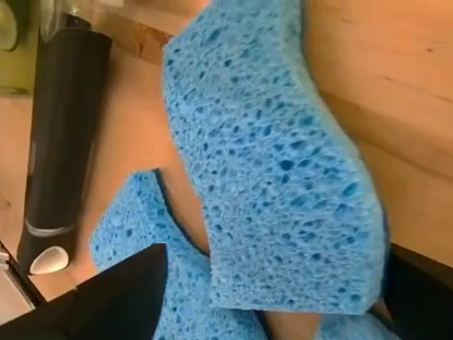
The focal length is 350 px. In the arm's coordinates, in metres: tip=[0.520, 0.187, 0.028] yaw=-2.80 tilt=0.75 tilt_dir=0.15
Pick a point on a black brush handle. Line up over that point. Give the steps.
Black brush handle: at (75, 54)
Going straight down, the gripper lands at: (281, 253)
Offset right in the picture ≈ -0.118 m
Offset up in the picture ≈ 0.071 m
Picture right, in the arm's axes = (cos(yaw), sin(yaw)) = (cos(-2.80), sin(-2.80)) = (-0.942, -0.335)
Picture up, in the arm's axes = (-sin(yaw), cos(yaw)) = (0.335, -0.942)
Move = offset right × picture right + offset up × picture up = -0.118 × (-0.942, -0.335) + 0.071 × (0.335, -0.942) = (0.135, -0.027) m
Target = tip + move = (0.520, 0.187) + (0.135, -0.027) = (0.655, 0.160) m
Distance to move = √(0.135² + (-0.027)²) = 0.138 m
Lined up before moving (within 0.02 m)? 0.138 ≥ 0.02, so no
